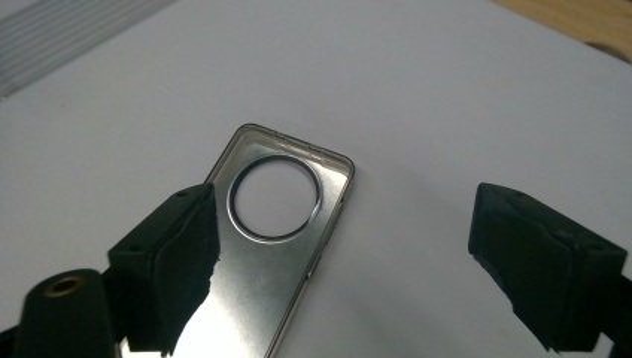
What's the distance to point (260, 285) from the camera position (mm)? around 171mm
Is point (437, 79) set back farther from the camera than point (188, 203)? yes
How much distance separates the camera from point (395, 155) (mm)? around 199mm
Camera distance of point (224, 285) (mm)? around 172mm
I'm trying to figure out if point (133, 218) or point (428, 73) is closer to the camera. Which? point (133, 218)
